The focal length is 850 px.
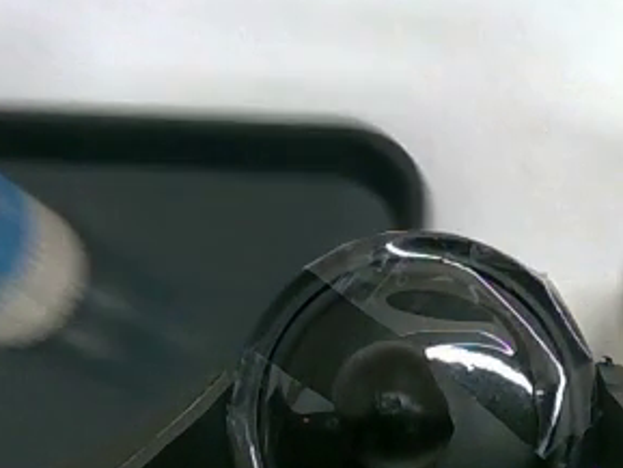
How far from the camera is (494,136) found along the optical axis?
0.33 m

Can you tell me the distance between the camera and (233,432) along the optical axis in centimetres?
13.9

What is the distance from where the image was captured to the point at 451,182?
0.33 metres

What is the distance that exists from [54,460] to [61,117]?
13.2 centimetres

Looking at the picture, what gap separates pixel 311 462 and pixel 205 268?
21.4 centimetres

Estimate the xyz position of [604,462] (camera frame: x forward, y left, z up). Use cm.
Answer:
(12.8, -4.7, -3.6)

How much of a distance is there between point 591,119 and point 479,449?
0.23 meters

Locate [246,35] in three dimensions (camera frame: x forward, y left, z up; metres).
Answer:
(0.375, 0.026, 0.084)

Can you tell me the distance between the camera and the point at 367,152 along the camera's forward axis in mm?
322

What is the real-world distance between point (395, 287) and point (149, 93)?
25.8 cm

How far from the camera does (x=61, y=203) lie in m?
0.37

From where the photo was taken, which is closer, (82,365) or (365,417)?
(365,417)

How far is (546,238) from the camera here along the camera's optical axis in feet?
1.03

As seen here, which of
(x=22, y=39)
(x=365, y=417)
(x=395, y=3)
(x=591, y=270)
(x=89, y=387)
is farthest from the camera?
(x=22, y=39)

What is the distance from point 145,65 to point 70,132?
0.05 metres

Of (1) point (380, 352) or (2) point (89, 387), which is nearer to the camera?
(1) point (380, 352)

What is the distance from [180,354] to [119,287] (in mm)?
38

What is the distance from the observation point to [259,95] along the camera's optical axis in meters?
0.36

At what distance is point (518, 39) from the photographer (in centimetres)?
34.4

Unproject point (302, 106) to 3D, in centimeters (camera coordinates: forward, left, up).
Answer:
(35.7, 0.2, 5.2)

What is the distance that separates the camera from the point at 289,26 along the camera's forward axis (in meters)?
0.37

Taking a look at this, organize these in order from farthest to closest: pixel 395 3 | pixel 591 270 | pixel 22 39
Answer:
pixel 22 39 > pixel 395 3 > pixel 591 270
